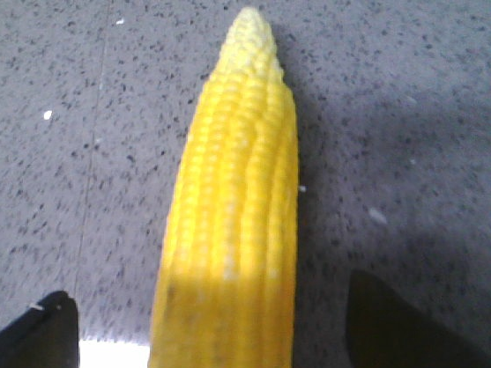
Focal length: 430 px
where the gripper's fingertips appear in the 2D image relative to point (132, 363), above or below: above
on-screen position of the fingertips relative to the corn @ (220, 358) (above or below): above
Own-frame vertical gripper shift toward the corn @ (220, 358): down
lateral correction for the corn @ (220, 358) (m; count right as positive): 0.001
